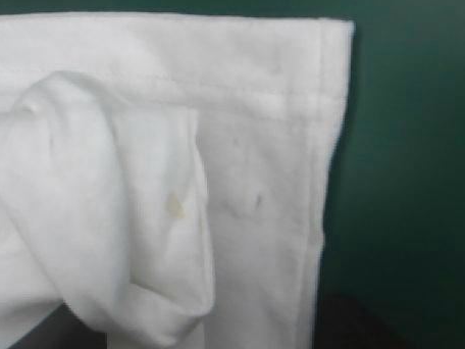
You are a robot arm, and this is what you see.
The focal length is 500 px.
Prompt: In the camera's picture, would you move the gripper up or down to point at the white fabric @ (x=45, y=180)?
Response: up

Prompt: Where does the white fabric sit, left or right, with respect to the gripper?
Response: left

